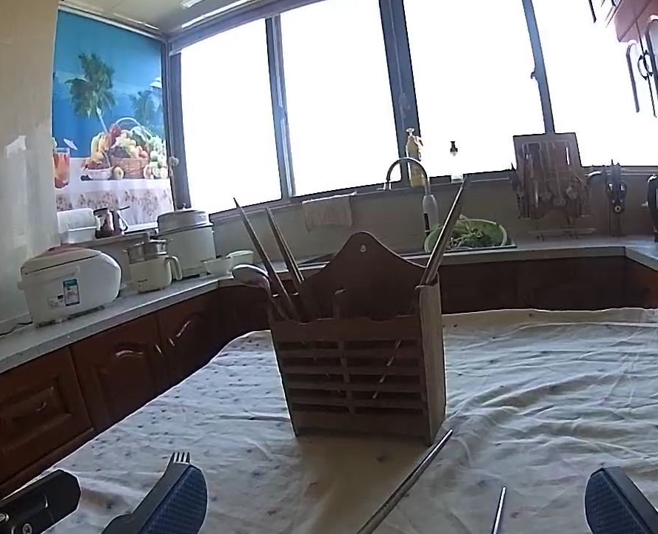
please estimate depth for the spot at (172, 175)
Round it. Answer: 252 centimetres.
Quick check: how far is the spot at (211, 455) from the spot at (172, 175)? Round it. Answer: 238 centimetres.
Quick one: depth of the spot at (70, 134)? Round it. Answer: 181 centimetres.
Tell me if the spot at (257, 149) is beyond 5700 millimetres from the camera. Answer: No.
